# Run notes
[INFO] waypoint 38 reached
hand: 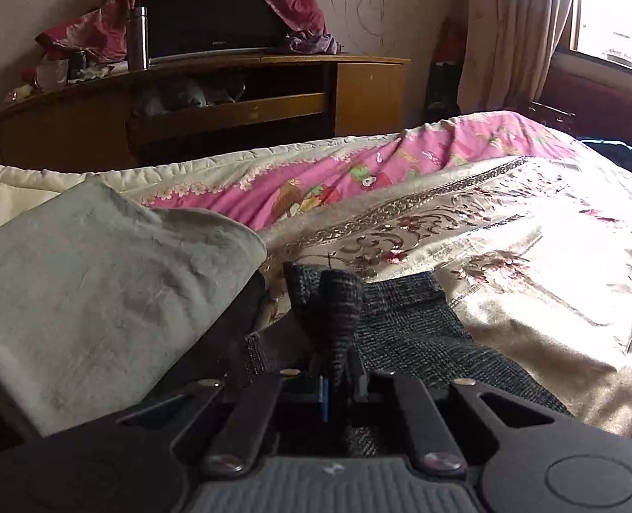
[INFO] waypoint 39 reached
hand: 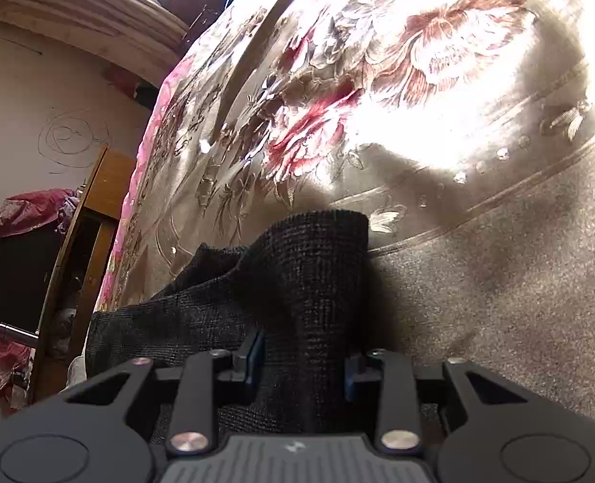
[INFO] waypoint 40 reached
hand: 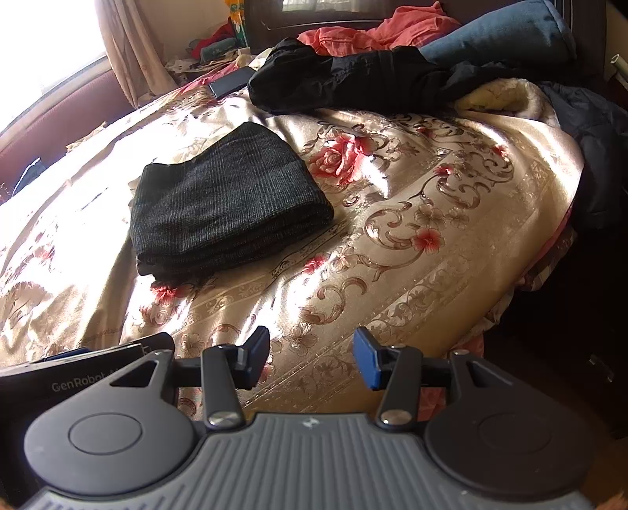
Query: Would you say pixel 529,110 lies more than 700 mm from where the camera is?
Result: Nope.
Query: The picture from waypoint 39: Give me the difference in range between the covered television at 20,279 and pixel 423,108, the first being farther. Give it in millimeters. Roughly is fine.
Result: 1192 mm.
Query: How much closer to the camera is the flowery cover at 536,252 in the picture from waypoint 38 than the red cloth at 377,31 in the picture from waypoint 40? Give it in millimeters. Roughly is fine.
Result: 235 mm.
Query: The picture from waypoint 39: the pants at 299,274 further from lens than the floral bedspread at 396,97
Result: Nope.
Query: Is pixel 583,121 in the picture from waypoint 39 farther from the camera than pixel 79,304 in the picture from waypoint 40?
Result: Nope.
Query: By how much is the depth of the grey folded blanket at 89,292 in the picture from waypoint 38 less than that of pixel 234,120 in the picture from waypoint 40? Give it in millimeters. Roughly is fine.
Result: 299 mm.
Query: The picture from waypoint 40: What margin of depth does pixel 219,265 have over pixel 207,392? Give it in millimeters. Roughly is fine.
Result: 224 mm.
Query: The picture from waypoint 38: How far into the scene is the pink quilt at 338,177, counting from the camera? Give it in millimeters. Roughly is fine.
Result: 540 mm.
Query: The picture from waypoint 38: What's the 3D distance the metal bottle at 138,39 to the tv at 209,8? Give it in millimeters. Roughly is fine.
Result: 400 mm.
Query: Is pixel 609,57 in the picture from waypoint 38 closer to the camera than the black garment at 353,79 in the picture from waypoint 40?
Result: Nope.
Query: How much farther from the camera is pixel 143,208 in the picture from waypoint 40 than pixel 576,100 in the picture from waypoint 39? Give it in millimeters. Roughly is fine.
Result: 217 mm.
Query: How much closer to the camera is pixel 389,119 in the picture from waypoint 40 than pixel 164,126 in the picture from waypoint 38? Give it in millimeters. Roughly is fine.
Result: 499 mm.
